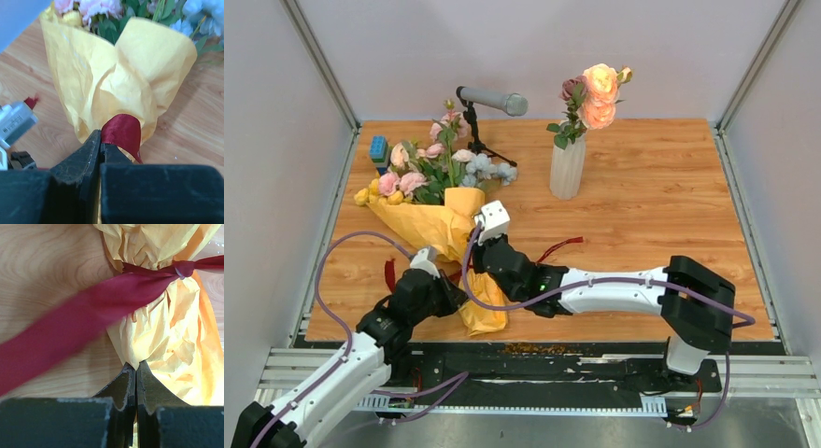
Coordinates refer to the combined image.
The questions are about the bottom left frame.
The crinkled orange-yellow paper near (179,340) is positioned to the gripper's right.
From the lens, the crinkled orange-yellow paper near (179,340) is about 15 cm away.
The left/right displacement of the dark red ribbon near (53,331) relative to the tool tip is 5 cm left.
